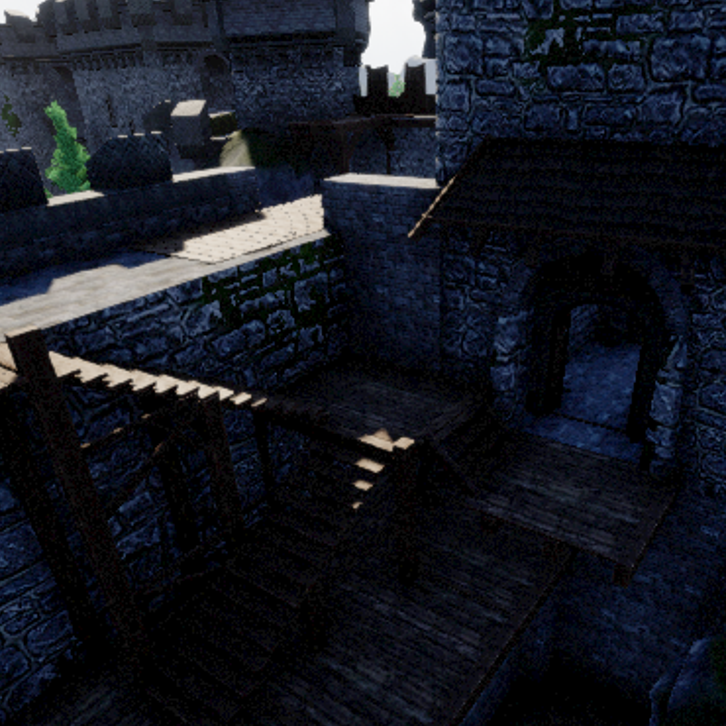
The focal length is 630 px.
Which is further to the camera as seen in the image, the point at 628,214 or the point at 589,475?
the point at 589,475

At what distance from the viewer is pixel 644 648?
13.0m

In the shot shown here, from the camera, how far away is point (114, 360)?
10506 mm

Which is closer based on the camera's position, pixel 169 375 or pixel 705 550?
pixel 169 375

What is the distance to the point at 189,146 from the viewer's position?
101 ft

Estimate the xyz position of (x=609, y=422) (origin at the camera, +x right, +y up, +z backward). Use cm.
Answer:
(532, -134, -1332)

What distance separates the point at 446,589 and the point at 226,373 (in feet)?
20.1

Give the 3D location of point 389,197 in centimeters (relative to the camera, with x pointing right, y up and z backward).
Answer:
(57, 323, -1333)

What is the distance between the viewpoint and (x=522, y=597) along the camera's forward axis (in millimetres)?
11755

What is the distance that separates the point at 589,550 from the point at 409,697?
12.7 ft

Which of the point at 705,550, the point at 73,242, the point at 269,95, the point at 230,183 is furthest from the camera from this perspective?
the point at 269,95

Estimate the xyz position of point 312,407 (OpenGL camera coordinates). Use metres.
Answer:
(-0.95, -0.92, -12.22)

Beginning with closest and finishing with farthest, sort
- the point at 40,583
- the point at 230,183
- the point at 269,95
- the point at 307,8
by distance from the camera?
the point at 40,583, the point at 230,183, the point at 307,8, the point at 269,95

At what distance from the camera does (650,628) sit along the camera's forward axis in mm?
12731

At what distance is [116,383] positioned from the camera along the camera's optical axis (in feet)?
28.1

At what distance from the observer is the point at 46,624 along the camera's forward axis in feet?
33.5

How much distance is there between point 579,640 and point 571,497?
543 centimetres

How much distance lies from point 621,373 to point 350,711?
1039 centimetres

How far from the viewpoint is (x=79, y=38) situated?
4775 cm

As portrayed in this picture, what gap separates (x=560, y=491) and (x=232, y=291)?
281 inches

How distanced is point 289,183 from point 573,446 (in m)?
19.8

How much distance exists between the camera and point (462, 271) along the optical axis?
12961 mm

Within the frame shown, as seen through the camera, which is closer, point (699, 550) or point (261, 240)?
point (699, 550)
